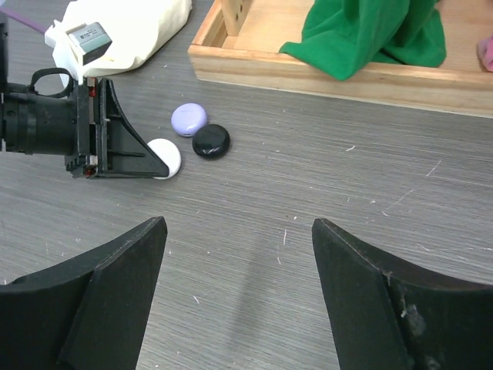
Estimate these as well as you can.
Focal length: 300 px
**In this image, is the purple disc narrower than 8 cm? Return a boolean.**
true

